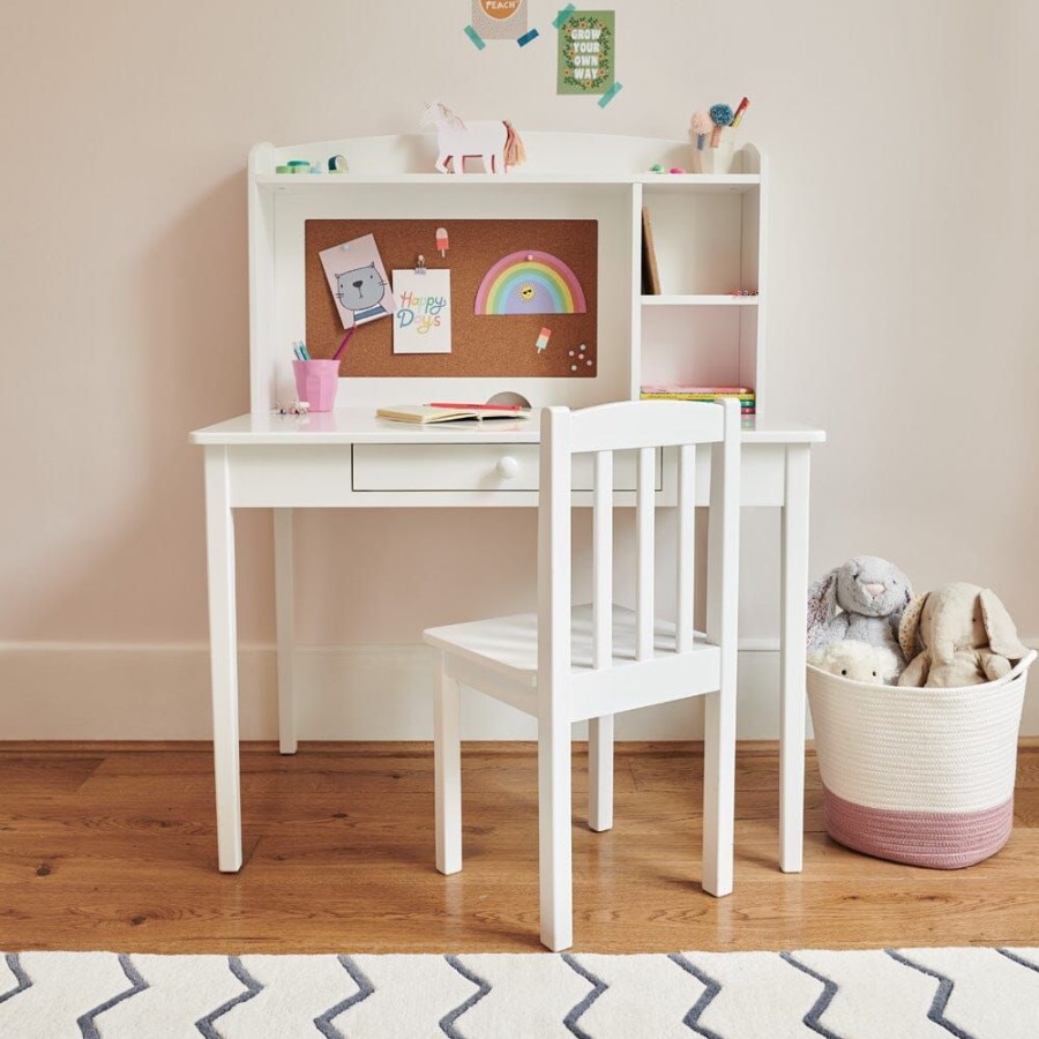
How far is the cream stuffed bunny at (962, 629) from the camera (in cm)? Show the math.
Edge pixels: (900, 646), (1026, 647)
Physical size across the line of sight ≈ 21.7 cm
Size in the image = √((1026 − 900)² + (647 − 646)²) = 126 px
Focal length ≈ 1250 px
Distance from the camera = focal length × physical size / size in the image = 1250 × 21.7 / 126 = 215.3 cm
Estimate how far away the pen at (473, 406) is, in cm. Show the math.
Edge pixels: (428, 404), (531, 408)
Physical size across the line of sight ≈ 19.3 cm
Size in the image = √((531 − 428)² + (408 − 404)²) = 103 px
Distance from the camera = focal length × physical size / size in the image = 1250 × 19.3 / 103 = 234.2 cm
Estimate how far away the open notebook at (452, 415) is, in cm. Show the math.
Edge pixels: (377, 417), (527, 409)
Physical size across the line of sight ≈ 26.0 cm
Size in the image = √((527 − 377)² + (417 − 409)²) = 150 px
Distance from the camera = focal length × physical size / size in the image = 1250 × 26.0 / 150 = 216.7 cm
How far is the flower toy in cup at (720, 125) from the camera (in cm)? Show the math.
Edge pixels: (716, 103), (718, 146)
Physical size across the line of sight ≈ 8.3 cm
Size in the image = √((718 − 716)² + (146 − 103)²) = 43 px
Distance from the camera = focal length × physical size / size in the image = 1250 × 8.3 / 43 = 241.3 cm
